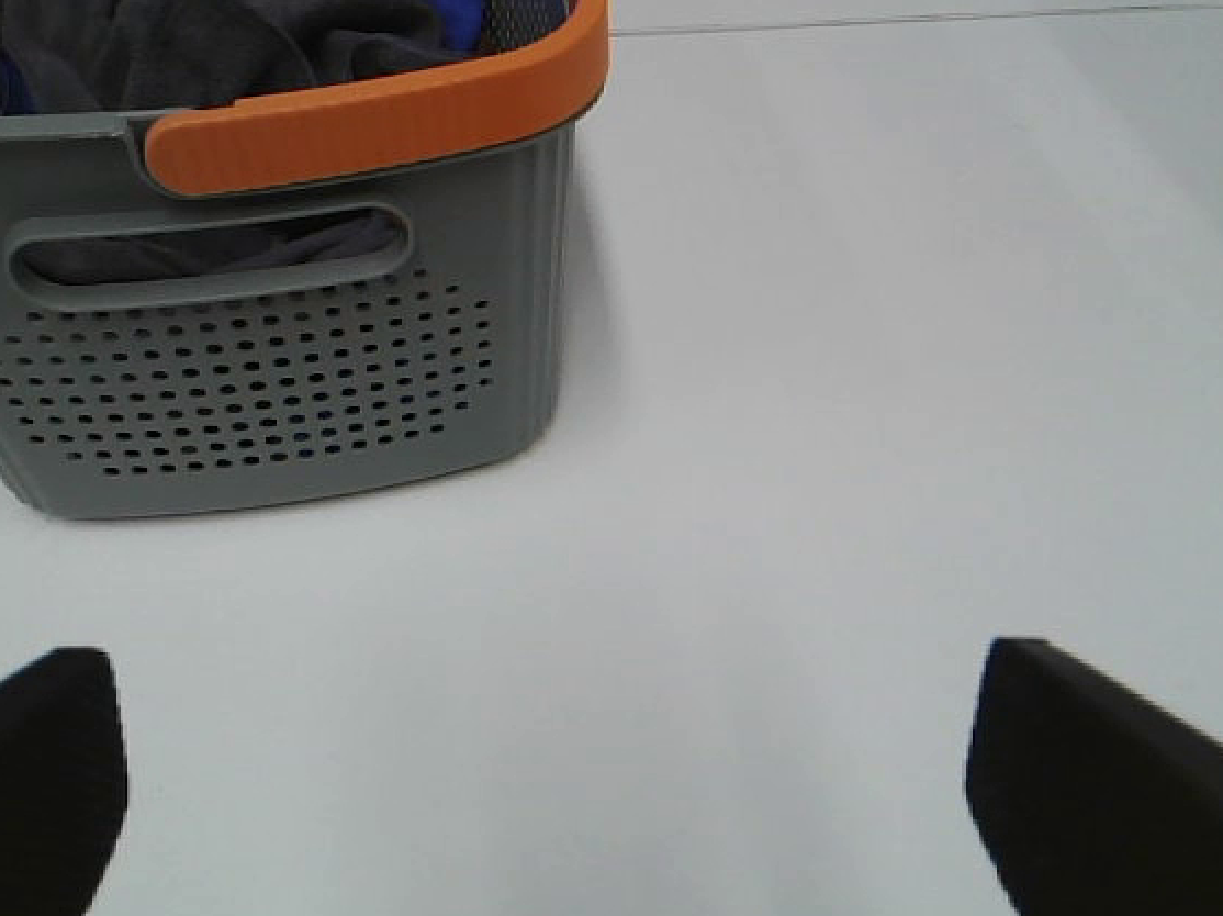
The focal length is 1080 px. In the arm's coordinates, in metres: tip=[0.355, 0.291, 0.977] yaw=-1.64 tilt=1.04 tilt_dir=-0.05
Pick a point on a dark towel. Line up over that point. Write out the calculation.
Dark towel: pixel (159, 47)
Where the gripper would land: below the picture
Error right in the picture ≈ -0.160 m
Error up in the picture ≈ 0.354 m
Picture right, in the arm's axes = (cos(yaw), sin(yaw)) = (cos(-1.64), sin(-1.64)) = (-0.069, -0.998)
Picture up, in the arm's axes = (-sin(yaw), cos(yaw)) = (0.998, -0.069)
Move = error right × picture right + error up × picture up = -0.160 × (-0.069, -0.998) + 0.354 × (0.998, -0.069) = (0.364, 0.135) m
Goal = tip + move = (0.355, 0.291) + (0.364, 0.135) = (0.719, 0.426) m
Length of the move = √(0.364² + 0.135²) = 0.388 m
Lined up before moving (within 0.02 m)? 0.388 ≥ 0.02, so no
